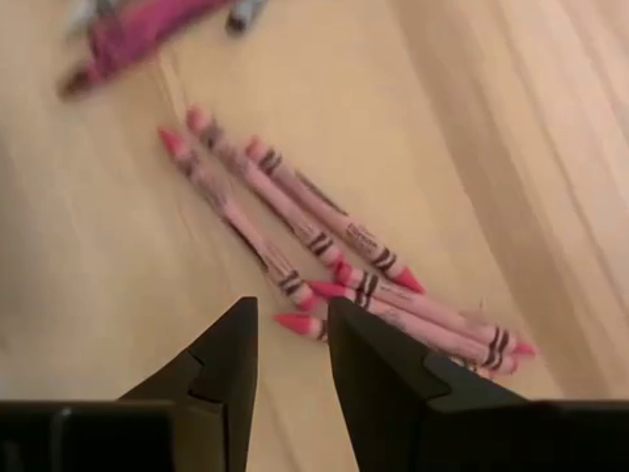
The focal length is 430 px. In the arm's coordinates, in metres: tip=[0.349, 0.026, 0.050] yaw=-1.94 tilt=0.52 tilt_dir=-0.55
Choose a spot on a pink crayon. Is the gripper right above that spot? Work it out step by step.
Pink crayon: pixel (290, 178)
Going straight down, the gripper lands at: (267, 308)
Error right in the image ≈ 0.008 m
Error up in the image ≈ 0.051 m
Image right, in the arm's axes = (cos(yaw), sin(yaw)) = (cos(-1.94), sin(-1.94)) = (-0.361, -0.933)
Image up, in the arm's axes = (-sin(yaw), cos(yaw)) = (0.933, -0.361)
Move = error right * image right + error up * image up = 0.008 * (-0.361, -0.933) + 0.051 * (0.933, -0.361) = (0.045, -0.026) m
New position = tip + move = (0.349, 0.026) + (0.045, -0.026) = (0.394, 0.000) m
Length of the move = sqrt(0.045^2 + (-0.026)^2) = 0.052 m
Lined up (within 0.02 m)? 0.052 >= 0.02, so no
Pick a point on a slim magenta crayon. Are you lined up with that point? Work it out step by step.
Slim magenta crayon: pixel (283, 275)
Going straight down, the gripper lands at: (267, 308)
Error right in the image ≈ 0.006 m
Error up in the image ≈ 0.013 m
Image right, in the arm's axes = (cos(yaw), sin(yaw)) = (cos(-1.94), sin(-1.94)) = (-0.361, -0.933)
Image up, in the arm's axes = (-sin(yaw), cos(yaw)) = (0.933, -0.361)
Move = error right * image right + error up * image up = 0.006 * (-0.361, -0.933) + 0.013 * (0.933, -0.361) = (0.010, -0.010) m
New position = tip + move = (0.349, 0.026) + (0.010, -0.010) = (0.359, 0.016) m
Length of the move = sqrt(0.010^2 + (-0.010)^2) = 0.014 m
Lined up (within 0.02 m)? 0.014 < 0.02, so yes
